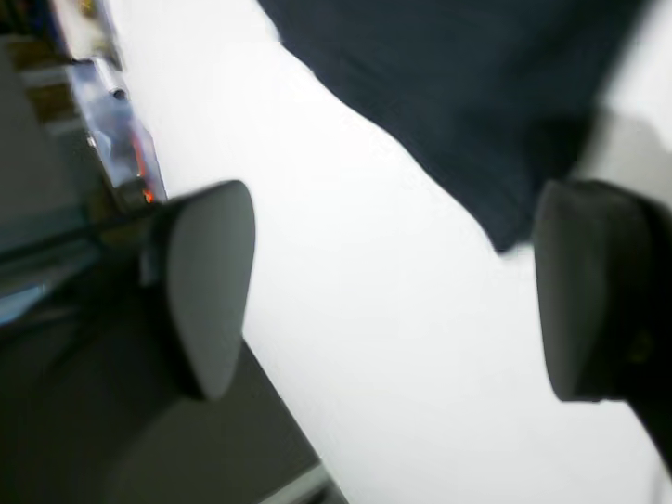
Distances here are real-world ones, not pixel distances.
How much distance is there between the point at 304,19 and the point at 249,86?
0.12 m

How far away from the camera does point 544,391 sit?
194mm

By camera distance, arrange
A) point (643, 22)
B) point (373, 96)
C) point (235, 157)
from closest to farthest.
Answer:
1. point (643, 22)
2. point (373, 96)
3. point (235, 157)

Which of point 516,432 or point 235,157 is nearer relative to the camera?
point 516,432

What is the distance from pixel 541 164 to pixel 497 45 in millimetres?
38

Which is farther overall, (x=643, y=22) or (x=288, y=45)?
(x=288, y=45)

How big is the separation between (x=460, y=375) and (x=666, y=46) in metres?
0.19

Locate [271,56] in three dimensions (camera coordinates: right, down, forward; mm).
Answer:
(-36, -116, 309)

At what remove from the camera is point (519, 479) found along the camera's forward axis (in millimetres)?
246

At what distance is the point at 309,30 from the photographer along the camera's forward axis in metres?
0.25

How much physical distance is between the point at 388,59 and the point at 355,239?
0.12 m

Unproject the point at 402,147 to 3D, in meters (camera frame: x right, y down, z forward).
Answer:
(0.030, -0.046, 0.219)

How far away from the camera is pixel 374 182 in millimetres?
254

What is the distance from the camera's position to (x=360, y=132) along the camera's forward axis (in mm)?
248

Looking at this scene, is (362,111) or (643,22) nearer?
(643,22)

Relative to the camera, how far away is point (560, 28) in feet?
0.42

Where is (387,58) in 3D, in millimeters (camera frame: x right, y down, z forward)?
(21, -77, 201)

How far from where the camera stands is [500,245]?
18.5 cm

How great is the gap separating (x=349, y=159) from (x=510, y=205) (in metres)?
0.12

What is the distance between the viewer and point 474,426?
0.27 m

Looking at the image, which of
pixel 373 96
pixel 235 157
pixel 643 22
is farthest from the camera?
pixel 235 157

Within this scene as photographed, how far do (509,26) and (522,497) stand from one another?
228mm

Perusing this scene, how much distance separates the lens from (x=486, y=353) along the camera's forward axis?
0.22m
